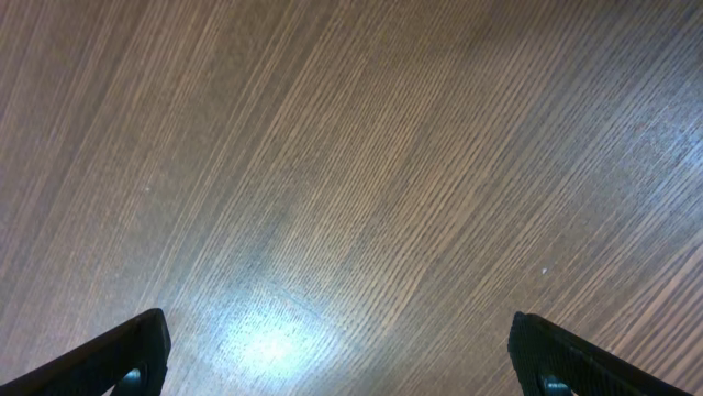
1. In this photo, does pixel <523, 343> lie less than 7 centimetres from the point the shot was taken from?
no
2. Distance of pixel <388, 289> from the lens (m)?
0.240 metres, roughly.
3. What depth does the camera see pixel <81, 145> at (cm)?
The camera is 27.1 centimetres from pixel <81, 145>.
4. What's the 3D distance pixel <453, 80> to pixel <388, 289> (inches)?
Just about 5.5 inches.
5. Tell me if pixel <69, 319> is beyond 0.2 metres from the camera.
yes
